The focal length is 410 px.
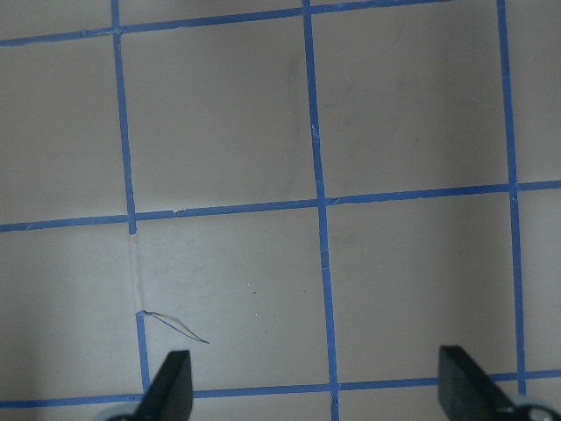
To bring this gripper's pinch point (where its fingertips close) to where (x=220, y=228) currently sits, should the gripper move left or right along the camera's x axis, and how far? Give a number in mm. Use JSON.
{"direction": "left", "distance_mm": 92}

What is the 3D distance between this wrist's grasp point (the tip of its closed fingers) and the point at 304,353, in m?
0.39

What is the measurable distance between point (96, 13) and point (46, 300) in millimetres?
380

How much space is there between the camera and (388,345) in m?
0.52

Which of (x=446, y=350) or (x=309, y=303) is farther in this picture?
(x=309, y=303)

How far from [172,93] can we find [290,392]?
41.6 centimetres

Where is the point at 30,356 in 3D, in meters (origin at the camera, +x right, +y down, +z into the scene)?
(-0.339, 0.196, 0.545)

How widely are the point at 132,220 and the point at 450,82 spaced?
17.26 inches

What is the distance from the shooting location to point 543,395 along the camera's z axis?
20.39 inches

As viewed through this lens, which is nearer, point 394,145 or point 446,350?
point 446,350

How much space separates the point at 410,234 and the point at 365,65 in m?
0.22

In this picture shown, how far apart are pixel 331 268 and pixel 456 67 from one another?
0.967ft

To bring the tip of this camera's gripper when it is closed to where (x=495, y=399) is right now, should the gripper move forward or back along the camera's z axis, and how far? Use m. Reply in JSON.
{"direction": "back", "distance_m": 0.050}

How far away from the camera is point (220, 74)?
51.6cm

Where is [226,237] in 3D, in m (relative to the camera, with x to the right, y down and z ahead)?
(-0.072, 0.034, 0.526)

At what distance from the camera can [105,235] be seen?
1.745 ft

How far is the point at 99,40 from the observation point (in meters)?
0.52

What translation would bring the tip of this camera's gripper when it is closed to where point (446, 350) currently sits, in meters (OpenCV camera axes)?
(0.044, -0.010, -0.021)

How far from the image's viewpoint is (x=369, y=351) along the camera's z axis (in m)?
0.53

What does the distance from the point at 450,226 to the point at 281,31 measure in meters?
0.32

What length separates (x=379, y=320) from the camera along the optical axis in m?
0.52

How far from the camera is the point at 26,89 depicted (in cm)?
52.7

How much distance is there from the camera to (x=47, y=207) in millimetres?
533

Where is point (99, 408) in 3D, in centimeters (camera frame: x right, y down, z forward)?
(-24.5, 26.5, 54.4)
